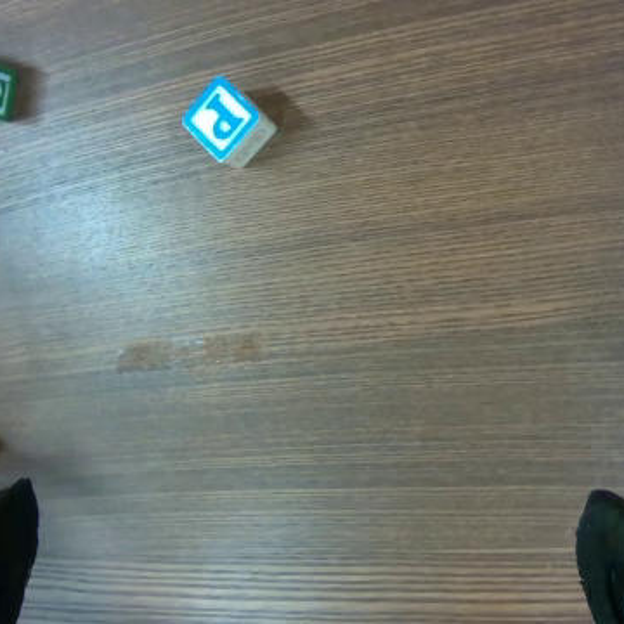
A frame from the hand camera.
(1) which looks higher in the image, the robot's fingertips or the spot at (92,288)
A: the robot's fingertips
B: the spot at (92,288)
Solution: B: the spot at (92,288)
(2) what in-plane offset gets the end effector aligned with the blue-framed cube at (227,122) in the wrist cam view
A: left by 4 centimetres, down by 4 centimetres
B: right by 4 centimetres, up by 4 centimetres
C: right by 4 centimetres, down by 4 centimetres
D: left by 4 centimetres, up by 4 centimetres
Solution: D: left by 4 centimetres, up by 4 centimetres
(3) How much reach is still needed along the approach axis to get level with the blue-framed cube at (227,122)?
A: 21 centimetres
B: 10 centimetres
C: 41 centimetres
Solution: A: 21 centimetres
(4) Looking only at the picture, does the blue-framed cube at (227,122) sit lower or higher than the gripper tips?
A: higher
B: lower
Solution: A: higher
